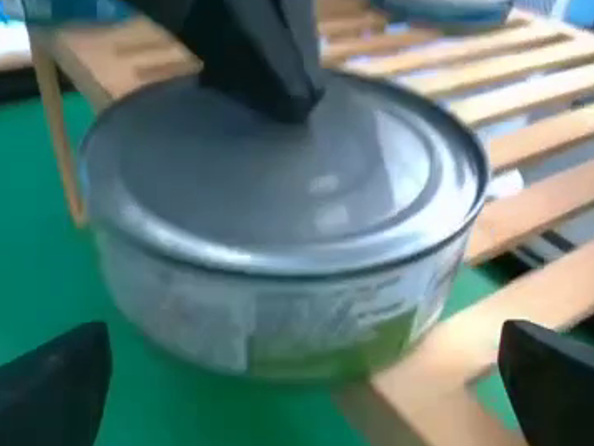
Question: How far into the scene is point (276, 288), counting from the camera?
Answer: 9.0 cm

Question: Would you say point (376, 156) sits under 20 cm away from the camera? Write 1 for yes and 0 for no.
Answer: 1

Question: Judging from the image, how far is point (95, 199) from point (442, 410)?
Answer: 7.9 cm

